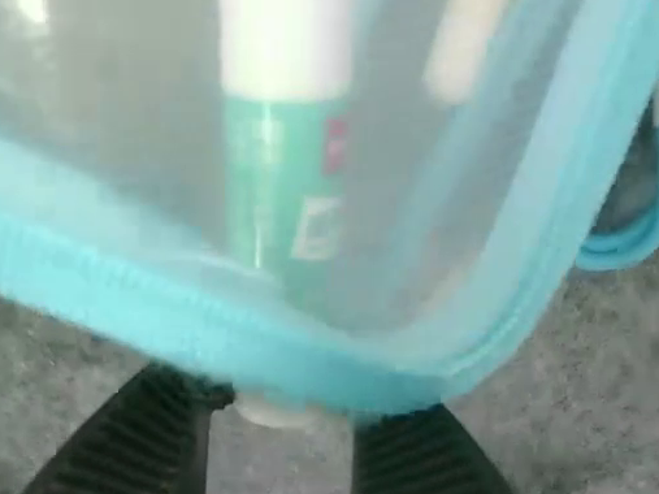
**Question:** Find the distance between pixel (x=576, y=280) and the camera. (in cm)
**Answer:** 19.6 centimeters

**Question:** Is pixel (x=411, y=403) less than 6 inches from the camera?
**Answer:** yes

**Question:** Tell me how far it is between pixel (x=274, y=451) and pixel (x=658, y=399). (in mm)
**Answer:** 145 millimeters

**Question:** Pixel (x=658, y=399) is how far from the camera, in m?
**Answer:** 0.219 meters

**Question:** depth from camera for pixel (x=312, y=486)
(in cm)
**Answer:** 23.7 centimeters

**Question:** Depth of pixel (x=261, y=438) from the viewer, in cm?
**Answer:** 22.6 centimeters

